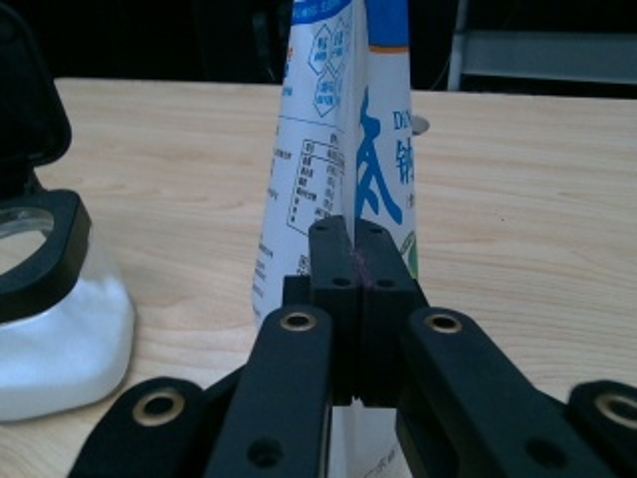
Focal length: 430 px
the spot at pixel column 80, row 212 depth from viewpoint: 0.197 meters
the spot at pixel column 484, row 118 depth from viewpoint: 0.398 meters
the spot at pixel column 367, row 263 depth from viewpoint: 0.088 meters
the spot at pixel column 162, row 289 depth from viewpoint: 0.265 meters
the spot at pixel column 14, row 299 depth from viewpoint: 0.156 meters
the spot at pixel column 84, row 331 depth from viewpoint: 0.202 meters
